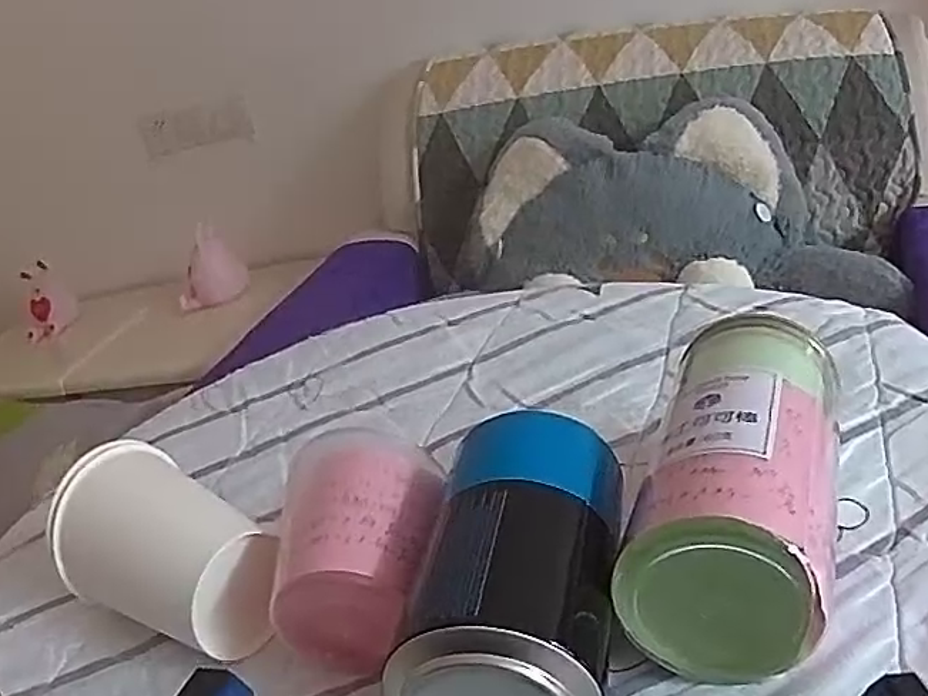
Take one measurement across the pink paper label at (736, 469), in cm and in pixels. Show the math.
True span ~ 6.1 cm
Edges: (661, 437), (834, 511)
Span in pixels = sqrt((834 - 661)**2 + (511 - 437)**2) = 188 px
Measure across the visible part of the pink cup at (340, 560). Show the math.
True span ~ 8.6 cm
Edges: (309, 655), (383, 435)
Span in pixels = sqrt((383 - 309)**2 + (655 - 435)**2) = 232 px
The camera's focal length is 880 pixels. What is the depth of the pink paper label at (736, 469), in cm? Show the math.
Depth = focal length * true span / span in pixels = 880 * 6.1 / 188 = 28.6 cm
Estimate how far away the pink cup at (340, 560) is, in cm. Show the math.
Depth = focal length * true span / span in pixels = 880 * 8.6 / 232 = 32.6 cm
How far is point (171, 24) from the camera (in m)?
1.321
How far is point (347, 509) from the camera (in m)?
0.303
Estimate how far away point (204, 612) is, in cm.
30.0
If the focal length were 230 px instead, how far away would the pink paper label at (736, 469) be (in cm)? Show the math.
Depth = focal length * true span / span in pixels = 230 * 6.1 / 188 = 7.5 cm
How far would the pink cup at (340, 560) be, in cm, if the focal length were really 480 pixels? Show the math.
Depth = focal length * true span / span in pixels = 480 * 8.6 / 232 = 17.8 cm
